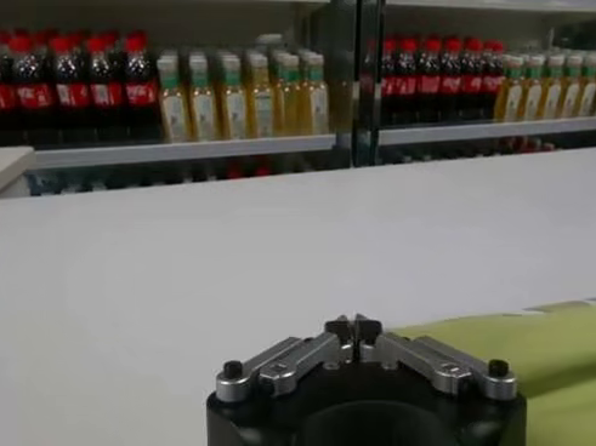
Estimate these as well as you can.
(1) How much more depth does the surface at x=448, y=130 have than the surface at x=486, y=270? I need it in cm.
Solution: Approximately 80 centimetres
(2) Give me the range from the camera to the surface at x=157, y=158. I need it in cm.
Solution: Approximately 100 centimetres
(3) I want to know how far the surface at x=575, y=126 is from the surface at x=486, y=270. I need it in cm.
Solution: Approximately 123 centimetres
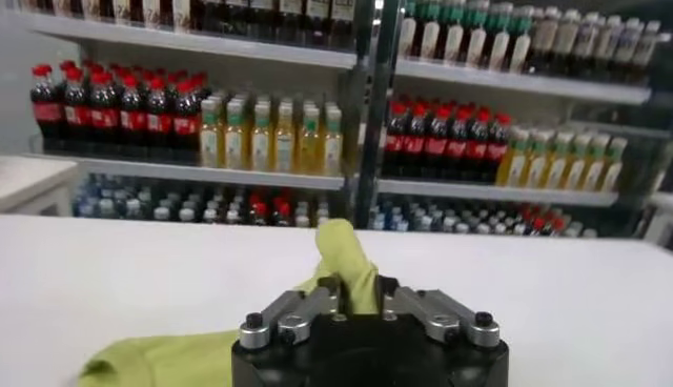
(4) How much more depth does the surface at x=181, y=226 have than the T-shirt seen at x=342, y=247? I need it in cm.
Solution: Approximately 28 centimetres
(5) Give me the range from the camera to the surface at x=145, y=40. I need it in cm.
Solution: Approximately 89 centimetres
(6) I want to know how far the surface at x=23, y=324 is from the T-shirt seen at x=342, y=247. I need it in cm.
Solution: Approximately 32 centimetres
